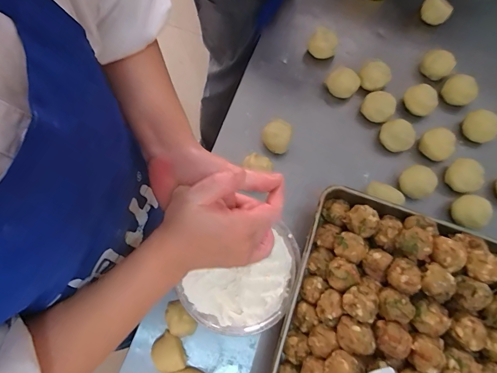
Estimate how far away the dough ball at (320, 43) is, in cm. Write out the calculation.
Endpoints: (322, 26), (322, 59)
True size ≈ 6.7 cm
Size in pixels = 59 - 26 = 33 px
Focal length ≈ 330 px
Distance from the camera = focal length × true size / size in pixels = 330 × 6.7 / 33 = 67.0 cm
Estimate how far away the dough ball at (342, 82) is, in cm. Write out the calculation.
Endpoints: (353, 70), (331, 94)
True size ≈ 6.3 cm
Size in pixels = √((353 - 331)² + (94 - 70)²) = 33 px
Distance from the camera = focal length × true size / size in pixels = 330 × 6.3 / 33 = 63.0 cm
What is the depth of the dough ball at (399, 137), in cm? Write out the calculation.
Endpoints: (378, 135), (416, 135)
True size ≈ 6.9 cm
Size in pixels = 416 - 378 = 38 px
Distance from the camera = focal length × true size / size in pixels = 330 × 6.9 / 38 = 59.9 cm
